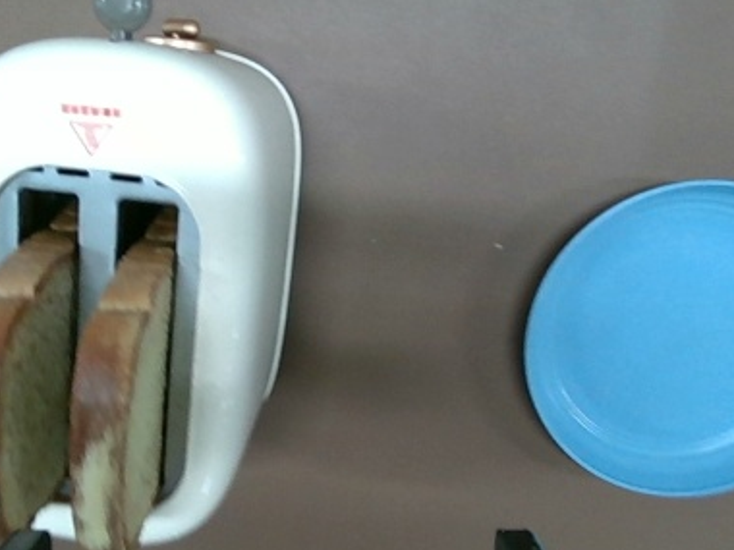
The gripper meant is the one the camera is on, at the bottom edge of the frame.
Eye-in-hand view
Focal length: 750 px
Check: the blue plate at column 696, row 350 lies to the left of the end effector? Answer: No.
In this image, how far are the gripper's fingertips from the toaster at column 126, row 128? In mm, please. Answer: Approx. 185 mm.
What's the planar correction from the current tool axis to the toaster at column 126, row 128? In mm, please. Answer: Left by 67 mm, up by 103 mm.
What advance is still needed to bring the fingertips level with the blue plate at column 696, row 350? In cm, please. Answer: Approx. 30.0 cm.
